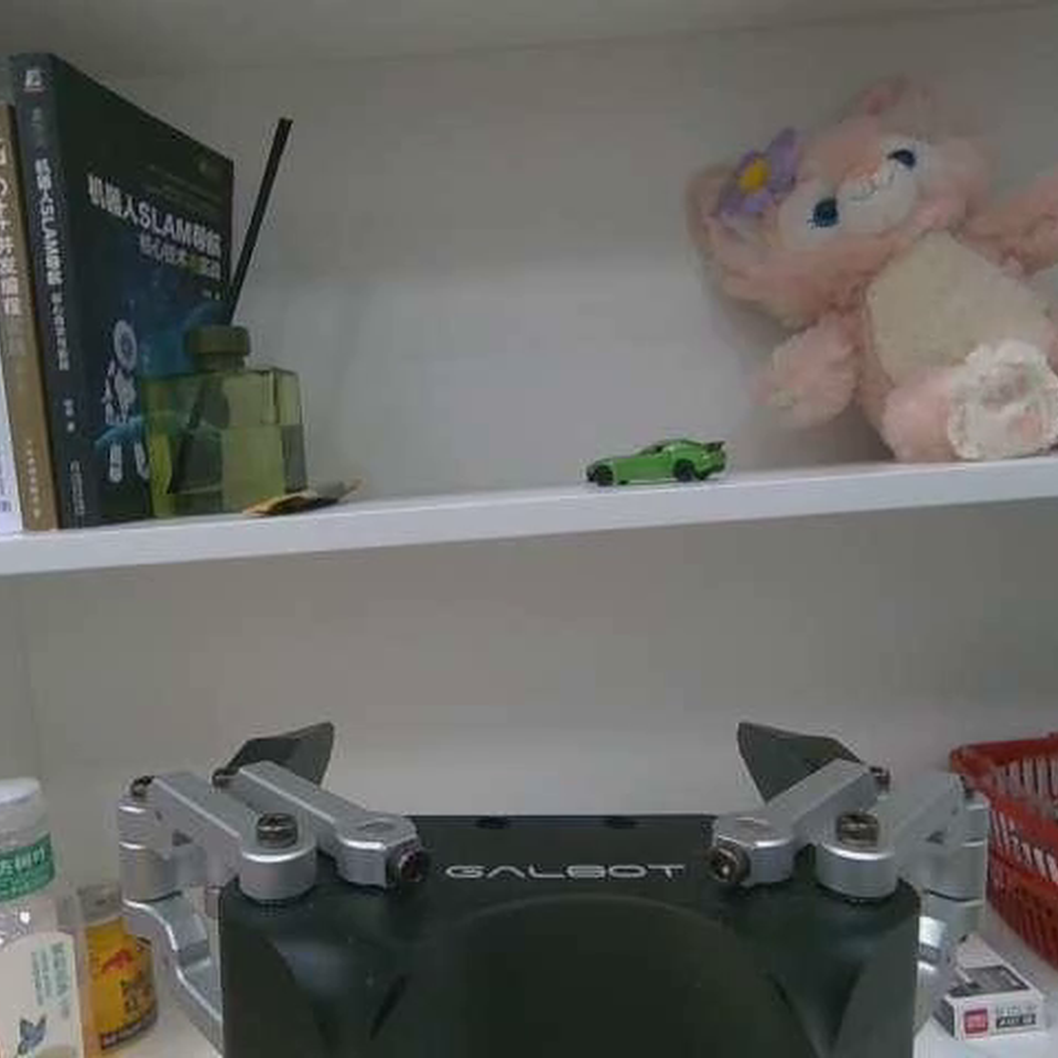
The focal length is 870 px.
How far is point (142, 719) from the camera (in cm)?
69.0
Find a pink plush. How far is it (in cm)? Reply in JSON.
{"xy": [865, 232], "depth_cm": 55.3}
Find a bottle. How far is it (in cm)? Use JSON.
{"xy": [20, 935], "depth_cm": 46.9}
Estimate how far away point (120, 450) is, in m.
0.513
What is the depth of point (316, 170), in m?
0.648
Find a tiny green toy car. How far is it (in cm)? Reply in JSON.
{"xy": [688, 461], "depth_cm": 48.8}
